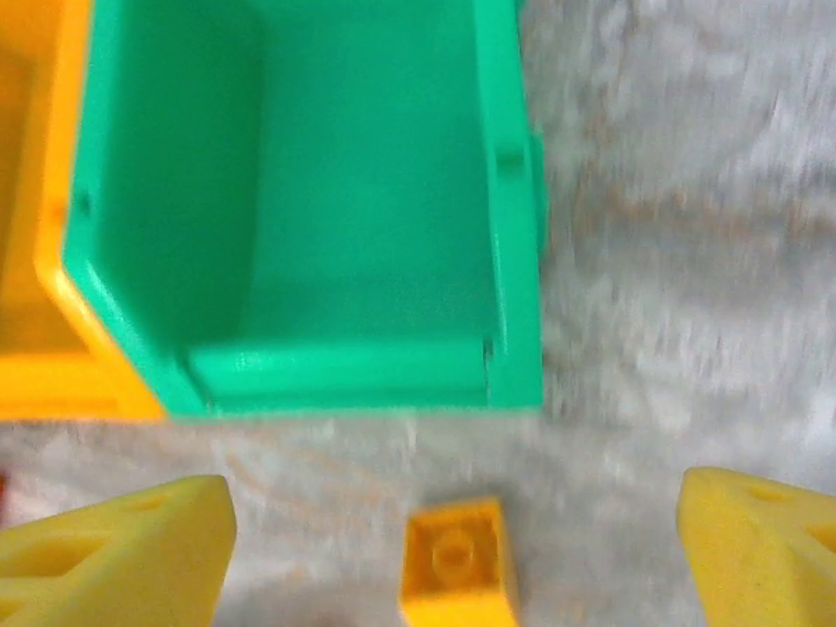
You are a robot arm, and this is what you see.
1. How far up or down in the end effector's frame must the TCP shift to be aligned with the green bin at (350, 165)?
up: 2.5 cm
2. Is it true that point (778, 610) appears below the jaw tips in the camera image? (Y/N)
Y
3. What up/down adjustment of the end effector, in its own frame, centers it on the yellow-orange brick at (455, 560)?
down: 7.2 cm
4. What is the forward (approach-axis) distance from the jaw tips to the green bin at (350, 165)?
14.7 cm
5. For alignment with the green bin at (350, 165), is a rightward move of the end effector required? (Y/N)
N
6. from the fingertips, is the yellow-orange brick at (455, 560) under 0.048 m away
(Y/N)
N
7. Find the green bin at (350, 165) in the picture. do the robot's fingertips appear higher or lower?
lower
